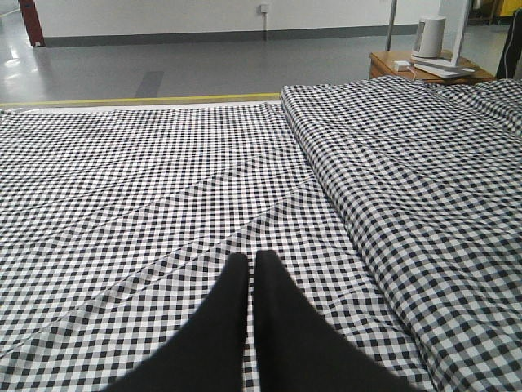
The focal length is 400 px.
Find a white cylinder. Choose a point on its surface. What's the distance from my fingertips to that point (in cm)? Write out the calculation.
Where the fingertips would meet: at (253, 280), depth ~ 12.0 cm
White cylinder: at (430, 30), depth ~ 182.9 cm
Ahead = object depth - fingertip depth = 182.9 - 12.0 = 170.9 cm
Right of the fingertips ~ 79.8 cm
Down from the fingertips ~ -70.3 cm
Distance = sqrt(ahead**2 + right**2 + down**2) = sqrt(170.9**2 + 79.8**2 + (-70.3)**2) = 201.3 cm
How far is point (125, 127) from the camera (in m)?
1.317
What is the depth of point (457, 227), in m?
0.688
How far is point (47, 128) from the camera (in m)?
1.325
